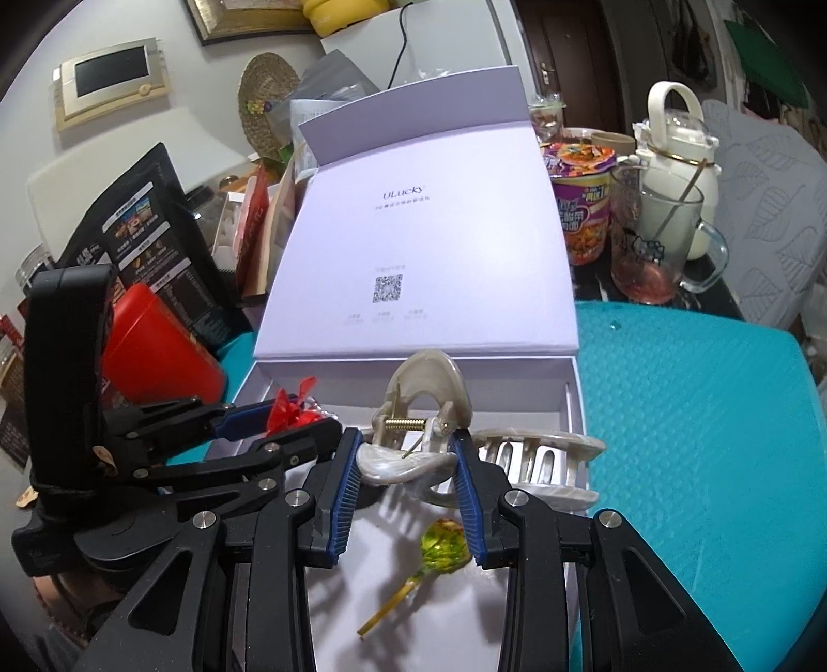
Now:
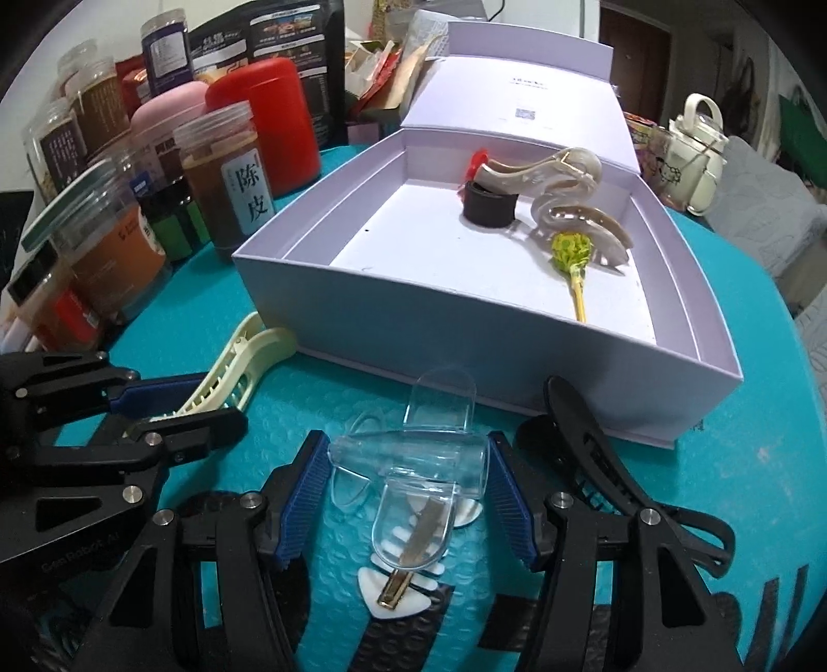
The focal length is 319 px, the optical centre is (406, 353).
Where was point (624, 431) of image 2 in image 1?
out of view
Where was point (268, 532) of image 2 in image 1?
on the gripper
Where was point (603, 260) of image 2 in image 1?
hidden
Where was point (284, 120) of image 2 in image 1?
[156, 369]
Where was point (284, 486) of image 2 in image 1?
on the gripper
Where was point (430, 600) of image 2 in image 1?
out of view
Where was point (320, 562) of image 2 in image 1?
out of view
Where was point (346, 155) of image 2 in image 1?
[246, 352]
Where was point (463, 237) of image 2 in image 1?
hidden
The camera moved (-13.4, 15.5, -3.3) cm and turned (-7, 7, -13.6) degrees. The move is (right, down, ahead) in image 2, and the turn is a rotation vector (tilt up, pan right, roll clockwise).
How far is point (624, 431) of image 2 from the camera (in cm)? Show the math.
In image 1: out of view, so can't triangulate
Depth ≈ 11.6 cm
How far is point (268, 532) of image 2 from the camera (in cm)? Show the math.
In image 1: it moves with the camera, so can't triangulate
Depth ≈ 6.4 cm
